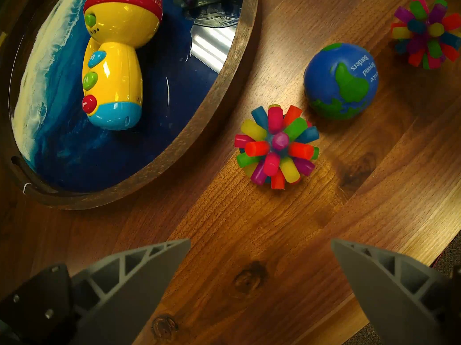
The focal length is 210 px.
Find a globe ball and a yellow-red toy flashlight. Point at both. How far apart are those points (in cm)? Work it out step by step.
Globe ball: at (341, 80), depth ≈ 15.6 cm
Yellow-red toy flashlight: at (114, 62), depth ≈ 16.8 cm
Difference in the image plane ≈ 19.3 cm
Depth difference = 16.8 − 15.6 = 1.2 cm
Distance = √(difference in the image plane² + depth difference²) = √(19.3² + 1.2²) = 19.3 cm
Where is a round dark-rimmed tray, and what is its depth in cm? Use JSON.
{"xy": [222, 93], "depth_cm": 18.1}
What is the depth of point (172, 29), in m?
0.212
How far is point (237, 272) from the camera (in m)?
0.244
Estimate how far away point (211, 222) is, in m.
0.241
